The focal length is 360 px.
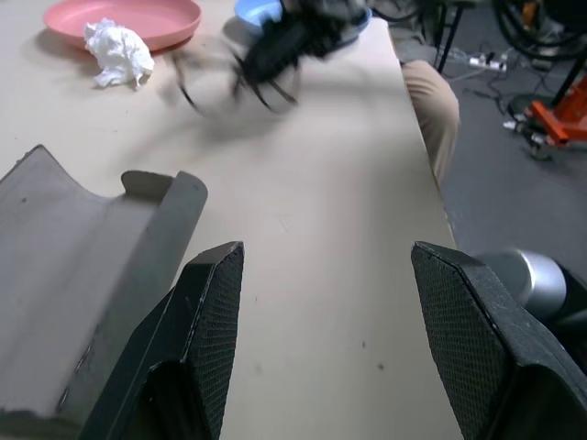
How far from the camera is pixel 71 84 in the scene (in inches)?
14.80

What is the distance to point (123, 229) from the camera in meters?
0.23

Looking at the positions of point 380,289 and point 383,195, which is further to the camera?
point 383,195

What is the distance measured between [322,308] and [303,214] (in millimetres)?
74

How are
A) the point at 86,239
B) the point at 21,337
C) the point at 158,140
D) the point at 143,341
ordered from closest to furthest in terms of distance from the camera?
the point at 143,341 < the point at 21,337 < the point at 86,239 < the point at 158,140

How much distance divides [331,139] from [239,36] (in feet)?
0.88

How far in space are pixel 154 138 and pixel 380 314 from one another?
9.32 inches

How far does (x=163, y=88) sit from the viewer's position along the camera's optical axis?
0.38 meters

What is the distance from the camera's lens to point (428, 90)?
0.89m

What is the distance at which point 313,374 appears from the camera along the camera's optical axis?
6.88 inches

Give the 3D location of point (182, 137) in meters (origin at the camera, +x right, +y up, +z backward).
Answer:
(-0.096, 0.072, -0.313)

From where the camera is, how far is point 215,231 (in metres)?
0.24

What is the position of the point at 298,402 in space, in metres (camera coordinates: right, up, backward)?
(0.002, -0.084, -0.165)

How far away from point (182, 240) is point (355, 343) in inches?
4.36

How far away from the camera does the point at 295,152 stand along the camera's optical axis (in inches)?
11.99

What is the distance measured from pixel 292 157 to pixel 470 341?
0.807 ft

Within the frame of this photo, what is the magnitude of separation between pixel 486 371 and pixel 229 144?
27.7 cm

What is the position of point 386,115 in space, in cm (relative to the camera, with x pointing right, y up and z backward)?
(9.2, 10.4, -35.6)

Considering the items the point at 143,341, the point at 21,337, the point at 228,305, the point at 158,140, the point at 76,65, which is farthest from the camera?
the point at 76,65

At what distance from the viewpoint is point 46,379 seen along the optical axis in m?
0.17

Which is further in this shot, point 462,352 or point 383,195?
point 383,195

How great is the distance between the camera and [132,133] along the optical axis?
1.035ft
